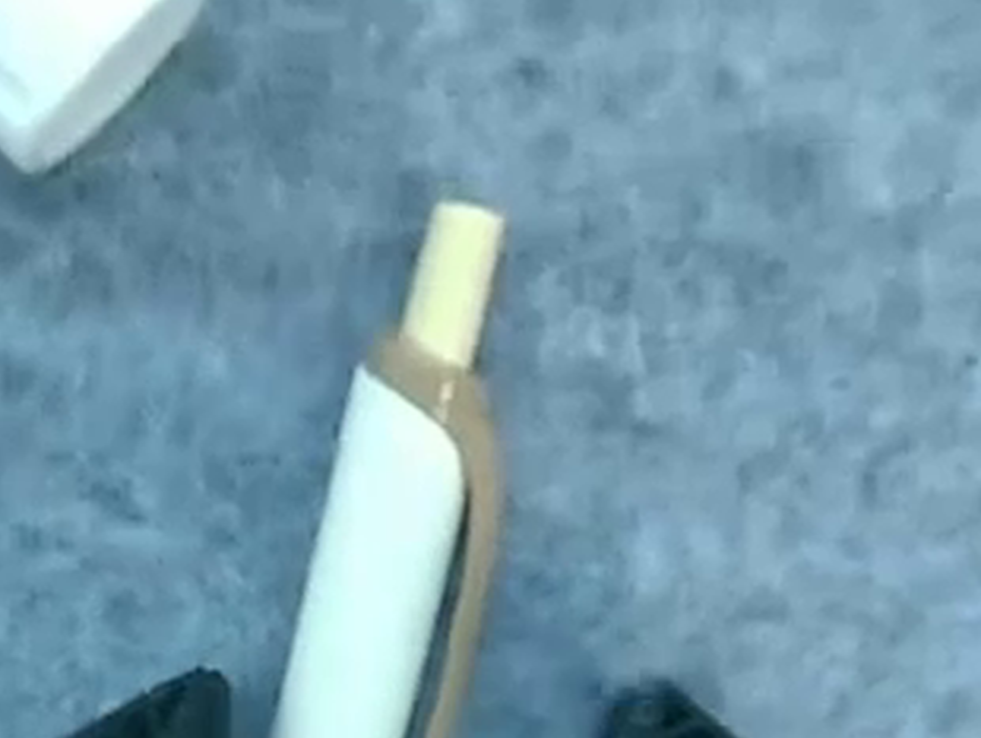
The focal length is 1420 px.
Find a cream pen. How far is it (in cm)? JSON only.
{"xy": [346, 641], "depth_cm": 11.8}
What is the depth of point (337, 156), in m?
0.113
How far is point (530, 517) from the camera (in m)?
0.119
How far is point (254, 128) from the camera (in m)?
0.113
